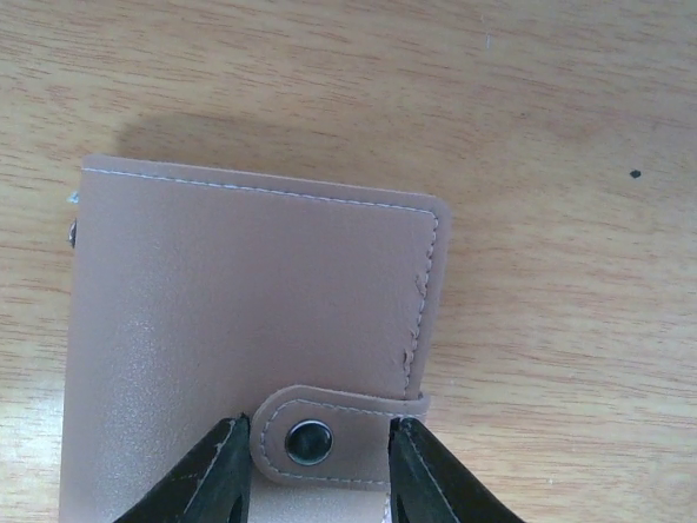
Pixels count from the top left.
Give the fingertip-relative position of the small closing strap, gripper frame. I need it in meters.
Looks like 0.008 meters right, 0.007 meters up and 0.001 meters back.

